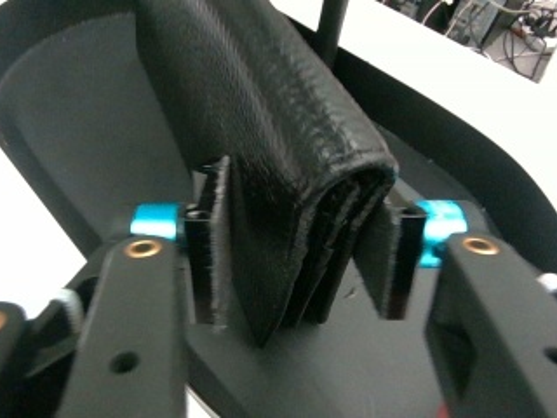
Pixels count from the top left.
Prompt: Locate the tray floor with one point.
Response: (21,96)

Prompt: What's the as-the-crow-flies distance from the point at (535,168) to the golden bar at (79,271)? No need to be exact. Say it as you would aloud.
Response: Not in this picture.

